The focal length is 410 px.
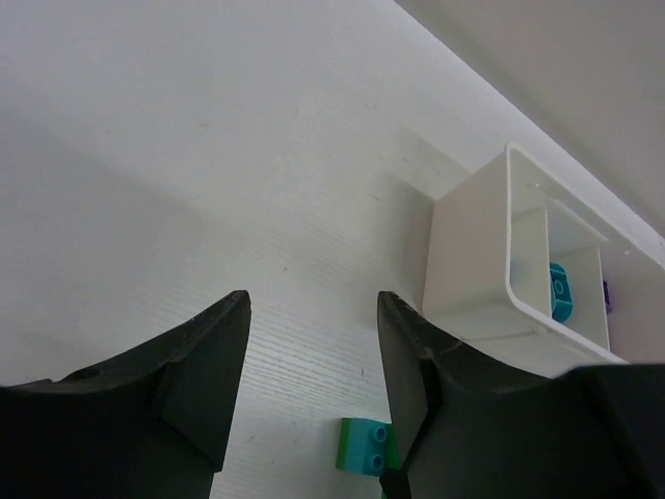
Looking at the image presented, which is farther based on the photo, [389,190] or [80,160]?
[389,190]

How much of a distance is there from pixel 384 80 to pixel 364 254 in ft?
0.652

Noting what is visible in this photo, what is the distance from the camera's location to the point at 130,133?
255 mm

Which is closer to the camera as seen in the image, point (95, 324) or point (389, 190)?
point (95, 324)

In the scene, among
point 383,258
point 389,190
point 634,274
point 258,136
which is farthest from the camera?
point 634,274

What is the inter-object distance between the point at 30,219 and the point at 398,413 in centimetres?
21.3

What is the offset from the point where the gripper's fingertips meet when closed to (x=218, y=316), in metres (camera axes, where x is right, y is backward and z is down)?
(-0.027, 0.035, 0.001)

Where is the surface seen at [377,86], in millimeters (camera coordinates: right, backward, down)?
(43, -403, -168)

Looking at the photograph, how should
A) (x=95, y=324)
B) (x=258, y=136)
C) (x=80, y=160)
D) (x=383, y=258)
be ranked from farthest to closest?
(x=383, y=258), (x=258, y=136), (x=80, y=160), (x=95, y=324)

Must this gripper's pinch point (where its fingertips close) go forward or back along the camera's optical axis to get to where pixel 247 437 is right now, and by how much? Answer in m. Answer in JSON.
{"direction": "forward", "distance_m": 0.088}

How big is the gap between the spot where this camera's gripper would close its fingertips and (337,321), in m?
0.149

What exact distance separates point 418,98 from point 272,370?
327 millimetres

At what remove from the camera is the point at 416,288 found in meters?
0.347

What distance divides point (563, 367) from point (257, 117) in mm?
330

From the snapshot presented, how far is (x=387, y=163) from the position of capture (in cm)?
37.6

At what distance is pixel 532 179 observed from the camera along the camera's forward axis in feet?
1.125

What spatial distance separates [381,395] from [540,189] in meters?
0.223

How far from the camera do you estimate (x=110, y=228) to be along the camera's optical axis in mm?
232

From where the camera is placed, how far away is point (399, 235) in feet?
1.167

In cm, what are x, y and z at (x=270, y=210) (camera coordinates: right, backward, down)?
(-4.6, -29.3, -3.2)

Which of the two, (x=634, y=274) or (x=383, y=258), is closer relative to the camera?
(x=383, y=258)

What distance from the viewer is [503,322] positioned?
29.2 cm

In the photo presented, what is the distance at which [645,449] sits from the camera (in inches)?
1.21

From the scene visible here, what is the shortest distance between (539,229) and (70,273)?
1.182ft

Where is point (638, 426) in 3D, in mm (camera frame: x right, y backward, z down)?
(24, -32, 13)

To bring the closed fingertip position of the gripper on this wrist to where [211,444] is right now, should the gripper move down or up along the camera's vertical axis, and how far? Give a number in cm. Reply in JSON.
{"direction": "down", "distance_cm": 3.2}

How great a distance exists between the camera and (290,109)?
33.3 cm
